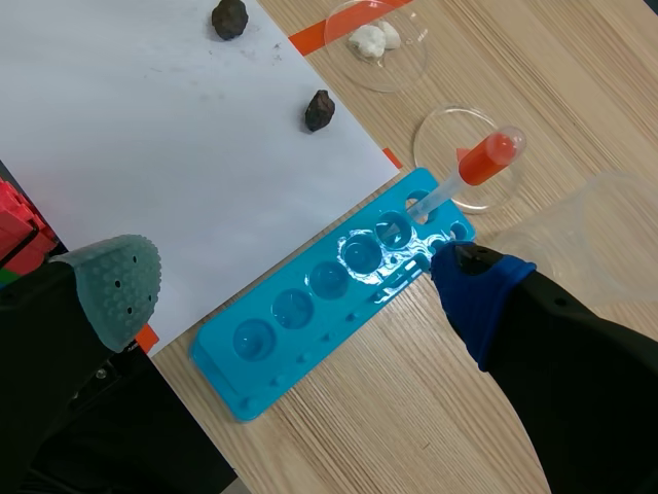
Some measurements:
**Question:** Let me check the distance from the blue well rack @ 308,309 to the surface at 580,414. Measure in mm. Return JSON.
**Answer:** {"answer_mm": 140}

**Question:** how far is it the surface at 628,90 to the surface at 254,473
Measure in mm. Return JSON.
**Answer:** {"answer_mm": 476}

**Question:** Determine whether the blue well rack @ 308,309 is positioned at a distance of less than 110 mm from the camera. Return JSON.
**Answer:** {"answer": false}

**Question:** How far from the camera would you say the surface at 254,473 is? Measure in mm. Return JSON.
**Answer:** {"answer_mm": 233}

